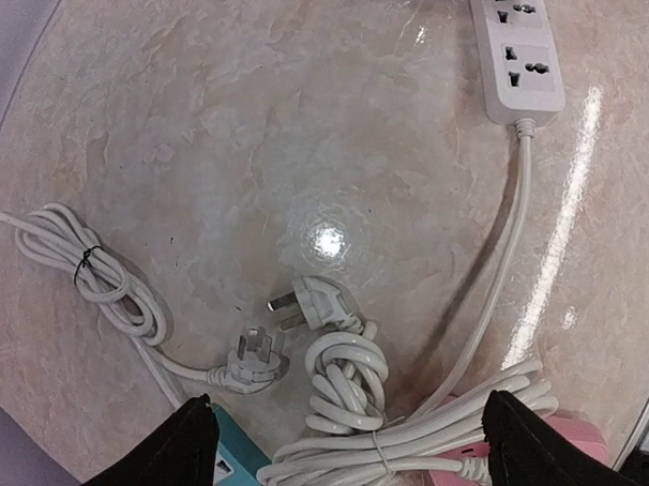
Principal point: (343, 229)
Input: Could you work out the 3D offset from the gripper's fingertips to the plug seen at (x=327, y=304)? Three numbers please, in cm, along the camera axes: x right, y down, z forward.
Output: (-1.2, -0.5, 13.6)
